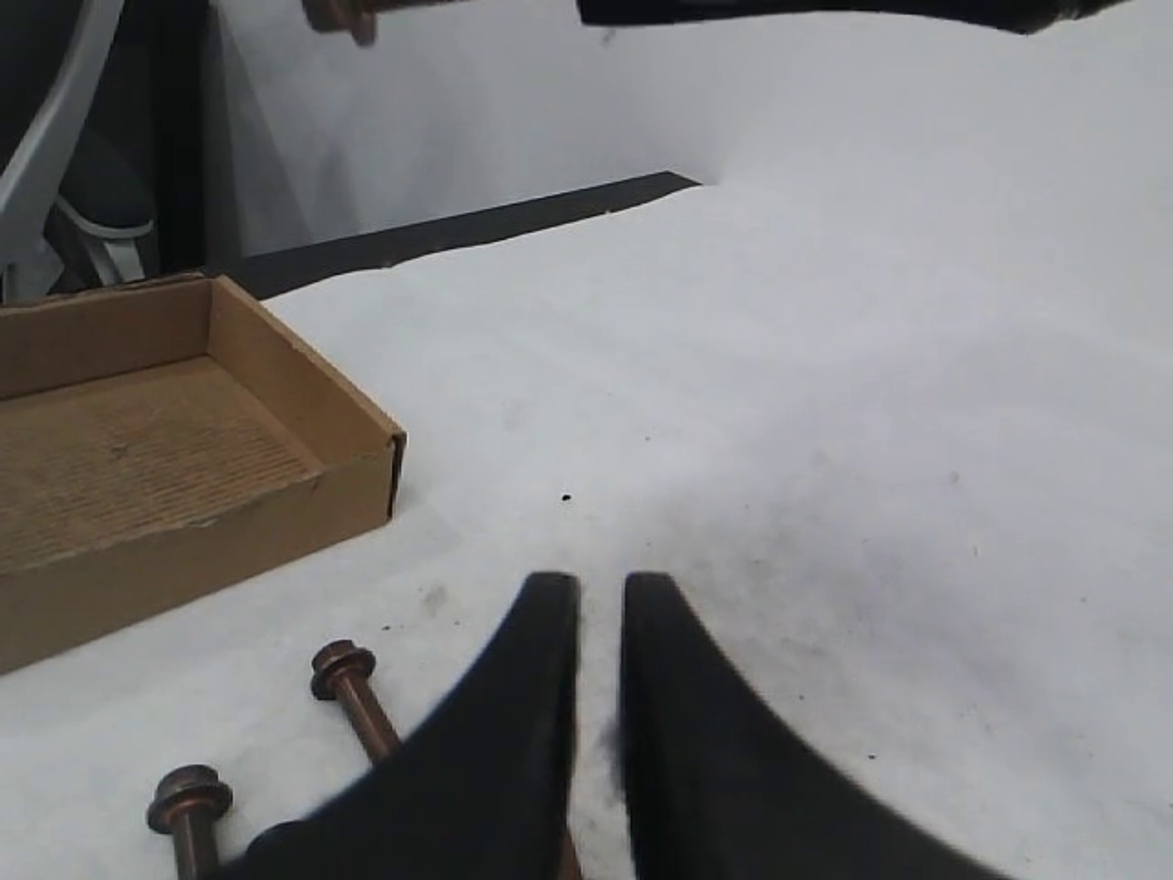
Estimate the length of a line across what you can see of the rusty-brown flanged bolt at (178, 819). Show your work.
Real size ≈ 1.7 cm
Edges: (147, 813), (211, 826)
Size in pixels = √((211 - 147)² + (826 - 813)²) = 65 px
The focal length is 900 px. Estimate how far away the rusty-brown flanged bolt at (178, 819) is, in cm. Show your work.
Depth = focal length × real size / size in pixels = 900 × 1.7 / 65 = 23.5 cm
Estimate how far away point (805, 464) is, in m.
0.445
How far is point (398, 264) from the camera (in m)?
0.575
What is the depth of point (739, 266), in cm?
66.5
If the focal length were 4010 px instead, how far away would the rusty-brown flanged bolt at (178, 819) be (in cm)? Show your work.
Depth = focal length × real size / size in pixels = 4010 × 1.7 / 65 = 104.9 cm
